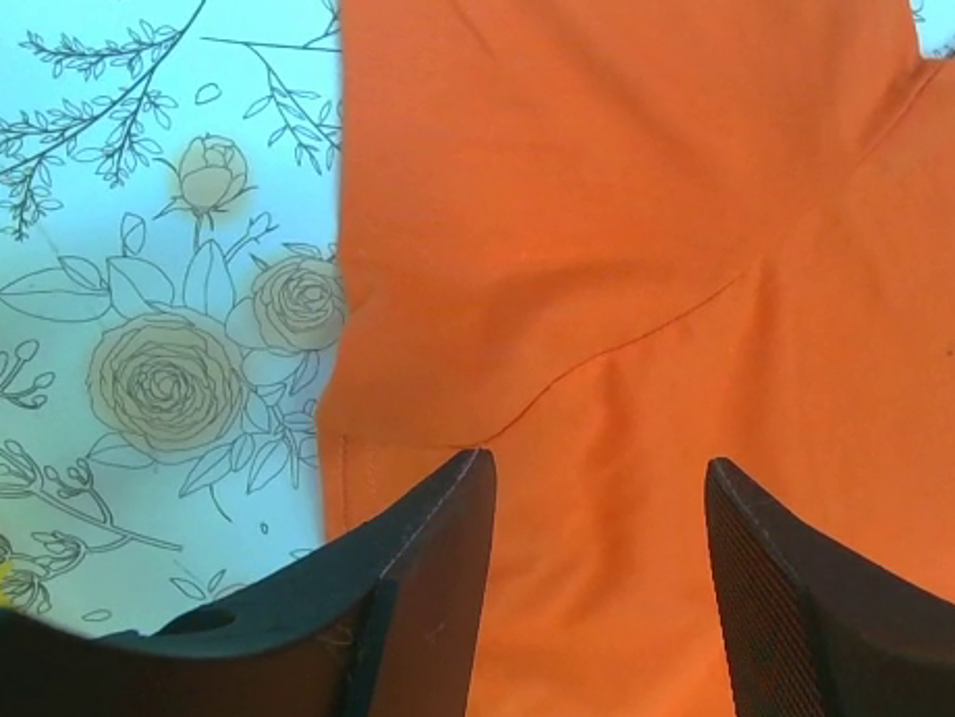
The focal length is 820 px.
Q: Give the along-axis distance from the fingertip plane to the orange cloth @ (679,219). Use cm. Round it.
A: 11 cm in the pointing direction.
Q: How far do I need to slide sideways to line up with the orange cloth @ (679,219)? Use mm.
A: Just about 24 mm to the right.
